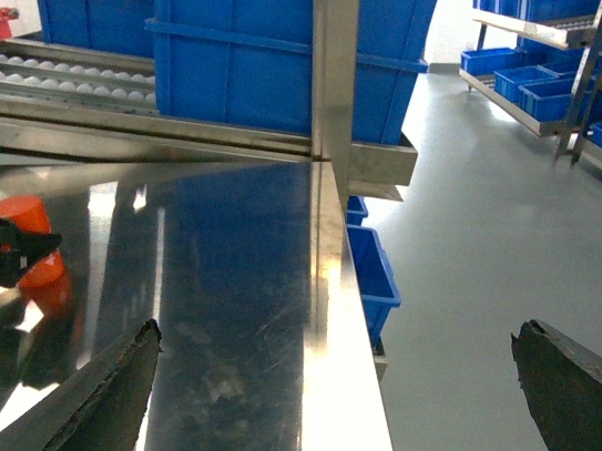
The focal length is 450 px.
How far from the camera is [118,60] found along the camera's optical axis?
44.66 inches

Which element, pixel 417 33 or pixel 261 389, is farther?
pixel 417 33

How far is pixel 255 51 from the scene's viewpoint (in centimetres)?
75.4

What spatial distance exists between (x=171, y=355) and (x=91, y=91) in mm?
796

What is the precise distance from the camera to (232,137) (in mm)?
777

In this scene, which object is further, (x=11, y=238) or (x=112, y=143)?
(x=112, y=143)

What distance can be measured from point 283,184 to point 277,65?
23.0 cm

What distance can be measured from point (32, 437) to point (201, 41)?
0.776 metres

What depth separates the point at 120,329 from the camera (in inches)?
15.49

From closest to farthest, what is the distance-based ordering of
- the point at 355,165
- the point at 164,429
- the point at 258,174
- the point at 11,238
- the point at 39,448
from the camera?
1. the point at 39,448
2. the point at 164,429
3. the point at 11,238
4. the point at 258,174
5. the point at 355,165

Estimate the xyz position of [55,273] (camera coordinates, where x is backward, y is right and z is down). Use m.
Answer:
(-0.450, -0.251, 0.049)

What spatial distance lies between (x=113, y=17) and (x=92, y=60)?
12.8 centimetres

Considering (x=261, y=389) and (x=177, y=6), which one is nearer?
(x=261, y=389)

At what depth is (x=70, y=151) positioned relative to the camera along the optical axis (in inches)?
29.38

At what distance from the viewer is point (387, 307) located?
110.9 centimetres

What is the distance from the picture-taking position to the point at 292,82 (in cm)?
78.0

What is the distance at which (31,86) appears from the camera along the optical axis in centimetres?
91.4

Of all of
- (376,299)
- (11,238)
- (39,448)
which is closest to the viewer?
(39,448)

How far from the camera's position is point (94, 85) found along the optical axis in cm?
101.7

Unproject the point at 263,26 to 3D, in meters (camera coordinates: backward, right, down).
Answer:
(-0.738, -0.062, -0.329)

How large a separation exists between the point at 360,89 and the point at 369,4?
0.133 metres

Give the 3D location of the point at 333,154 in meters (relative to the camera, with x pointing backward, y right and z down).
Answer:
(-0.748, 0.054, -0.118)

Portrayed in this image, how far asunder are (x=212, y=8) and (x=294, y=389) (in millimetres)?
633
